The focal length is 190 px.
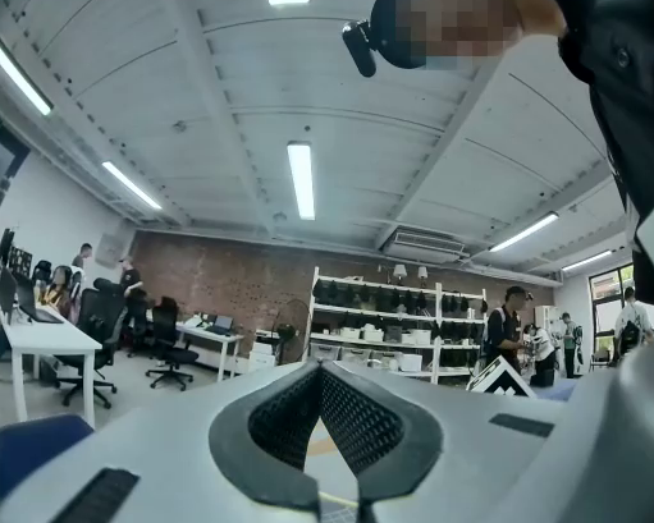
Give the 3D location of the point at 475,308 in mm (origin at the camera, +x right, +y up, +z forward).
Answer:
(2673, -837, 2968)

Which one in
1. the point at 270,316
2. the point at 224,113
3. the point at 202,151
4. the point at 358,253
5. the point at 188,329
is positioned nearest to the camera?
the point at 224,113

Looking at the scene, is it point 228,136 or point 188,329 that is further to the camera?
point 188,329

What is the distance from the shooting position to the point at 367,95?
1.275 m

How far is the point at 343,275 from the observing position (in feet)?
11.625

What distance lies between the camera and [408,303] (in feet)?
9.423

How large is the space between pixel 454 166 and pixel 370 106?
3.744 feet

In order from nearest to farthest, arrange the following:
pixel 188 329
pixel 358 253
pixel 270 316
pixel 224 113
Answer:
pixel 224 113 → pixel 188 329 → pixel 270 316 → pixel 358 253

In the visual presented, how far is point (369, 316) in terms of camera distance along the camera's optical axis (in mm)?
2874

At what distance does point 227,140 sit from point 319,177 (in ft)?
3.734

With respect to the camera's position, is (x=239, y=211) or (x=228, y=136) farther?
(x=239, y=211)

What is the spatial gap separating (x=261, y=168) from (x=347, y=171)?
105.5 centimetres

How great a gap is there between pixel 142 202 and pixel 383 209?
14.794 ft

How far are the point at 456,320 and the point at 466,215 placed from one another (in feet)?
5.442

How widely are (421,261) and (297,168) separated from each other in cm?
304.2

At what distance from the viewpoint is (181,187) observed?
2.617 meters

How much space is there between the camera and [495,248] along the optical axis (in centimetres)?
252.1

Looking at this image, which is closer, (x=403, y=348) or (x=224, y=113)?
(x=224, y=113)

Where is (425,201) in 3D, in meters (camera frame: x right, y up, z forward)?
(1.344, 0.822, 2.442)

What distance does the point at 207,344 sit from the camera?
2.944 m

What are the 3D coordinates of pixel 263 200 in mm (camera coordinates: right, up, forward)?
(-954, 928, 2752)

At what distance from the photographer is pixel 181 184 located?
2.554m

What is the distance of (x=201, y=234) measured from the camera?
3568 mm
